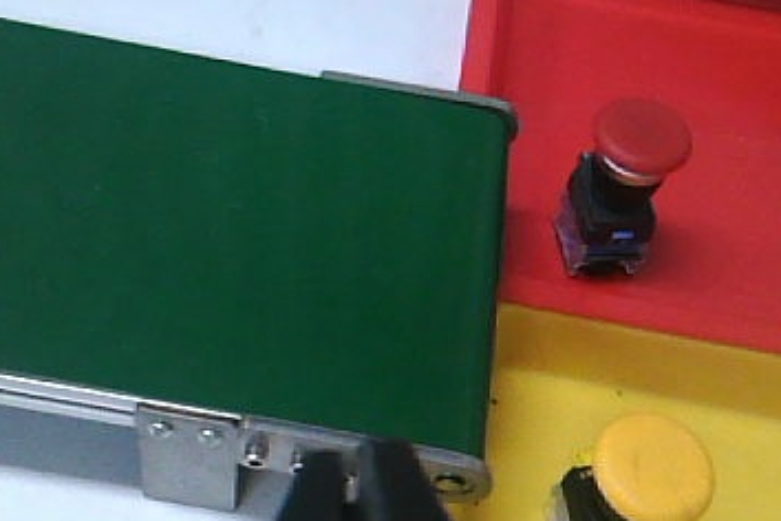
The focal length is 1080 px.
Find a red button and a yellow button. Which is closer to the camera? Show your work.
Red button: at (647, 137), depth ≈ 40.9 cm
Yellow button: at (651, 464), depth ≈ 33.5 cm
Comparison: 33.5 < 40.9
Answer: yellow button
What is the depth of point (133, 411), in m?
0.34
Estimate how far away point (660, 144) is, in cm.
40.8
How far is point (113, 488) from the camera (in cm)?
39.2
